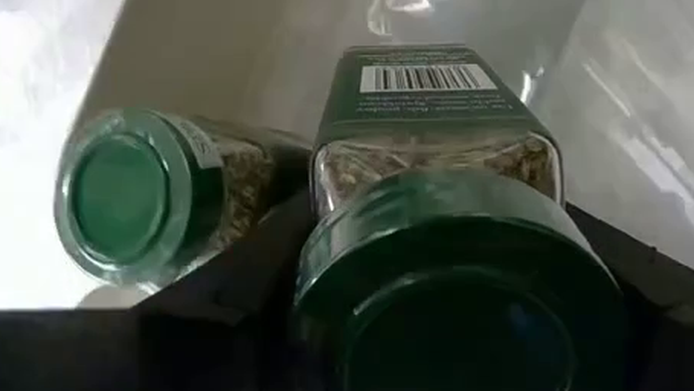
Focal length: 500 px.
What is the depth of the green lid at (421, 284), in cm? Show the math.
Real span ~ 4.0 cm
Edges: (297, 285), (613, 283)
Span in pixels = sqrt((613 - 297)**2 + (285 - 283)**2) = 316 px
Distance from the camera = focal length * real span / span in pixels = 500 * 4.0 / 316 = 6.3 cm
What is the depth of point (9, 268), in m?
0.28
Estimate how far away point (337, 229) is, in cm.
6.8
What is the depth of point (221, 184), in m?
0.12
